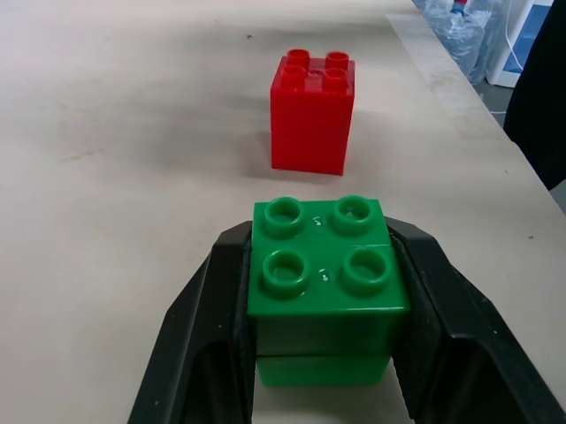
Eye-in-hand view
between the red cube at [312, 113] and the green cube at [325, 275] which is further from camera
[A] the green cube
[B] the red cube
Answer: [B]
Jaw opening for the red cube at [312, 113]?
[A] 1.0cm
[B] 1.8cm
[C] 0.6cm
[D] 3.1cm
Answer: [D]
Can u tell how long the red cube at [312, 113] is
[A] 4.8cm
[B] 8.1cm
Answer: [A]
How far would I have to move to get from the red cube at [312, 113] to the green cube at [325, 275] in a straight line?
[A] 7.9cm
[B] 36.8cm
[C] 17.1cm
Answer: [A]
